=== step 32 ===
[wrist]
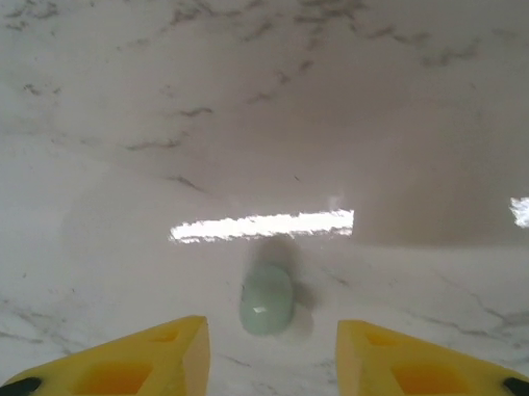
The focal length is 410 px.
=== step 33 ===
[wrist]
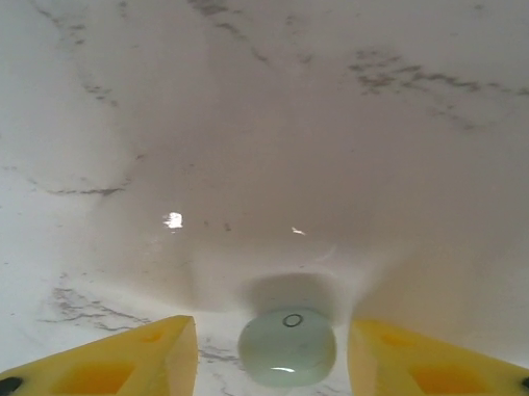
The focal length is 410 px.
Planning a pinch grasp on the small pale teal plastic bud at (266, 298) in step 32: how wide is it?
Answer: 1.5 cm
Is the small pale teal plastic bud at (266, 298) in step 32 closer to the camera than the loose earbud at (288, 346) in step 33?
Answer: No
